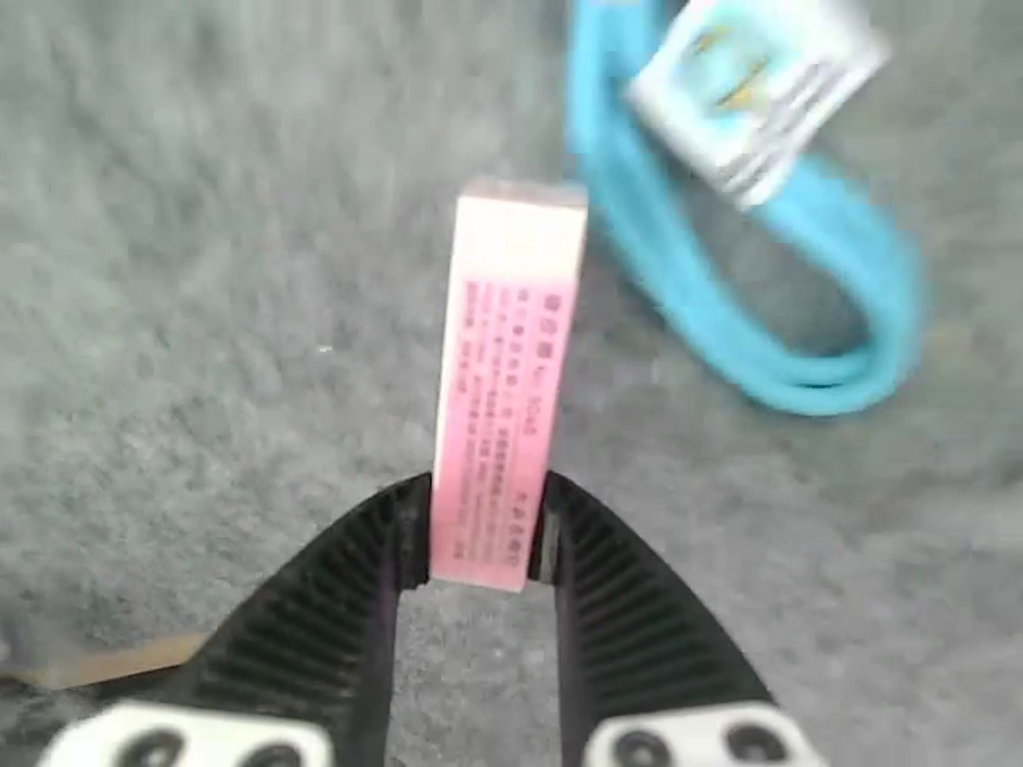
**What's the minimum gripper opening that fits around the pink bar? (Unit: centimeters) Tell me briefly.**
1.8 cm wide.

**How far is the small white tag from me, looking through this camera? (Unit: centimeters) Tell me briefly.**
About 11.2 cm.

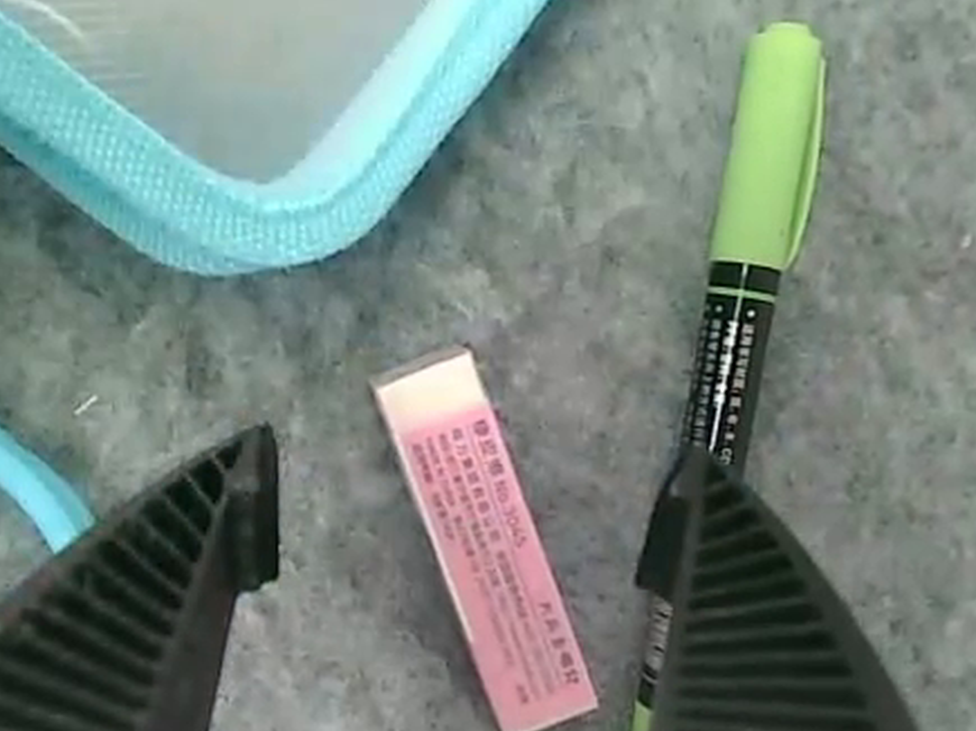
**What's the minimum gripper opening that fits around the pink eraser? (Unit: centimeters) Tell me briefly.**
1.7 cm wide.

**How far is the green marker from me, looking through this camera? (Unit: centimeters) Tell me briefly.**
About 17.3 cm.

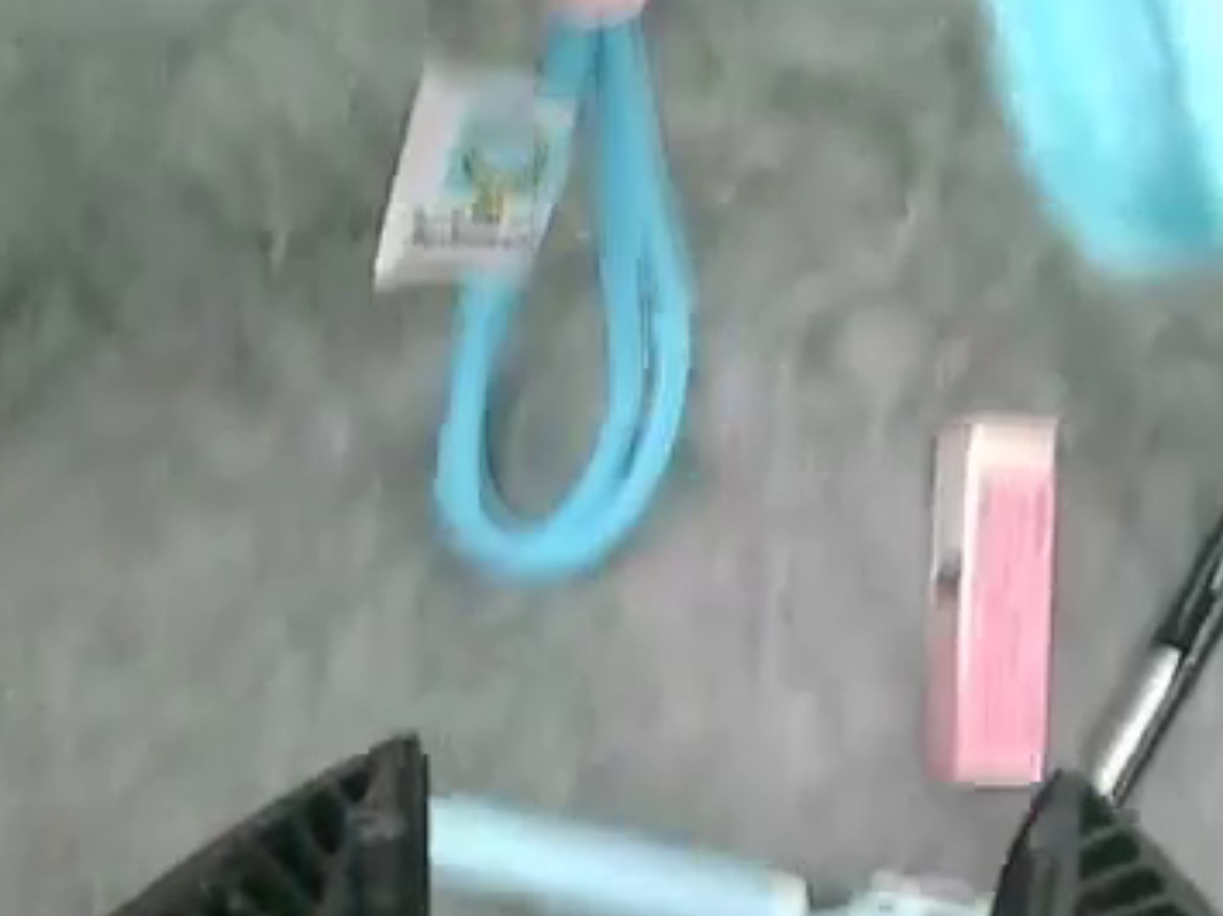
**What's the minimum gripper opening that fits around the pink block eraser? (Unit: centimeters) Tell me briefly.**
2.0 cm wide.

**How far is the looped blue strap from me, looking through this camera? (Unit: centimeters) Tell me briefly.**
About 26.1 cm.

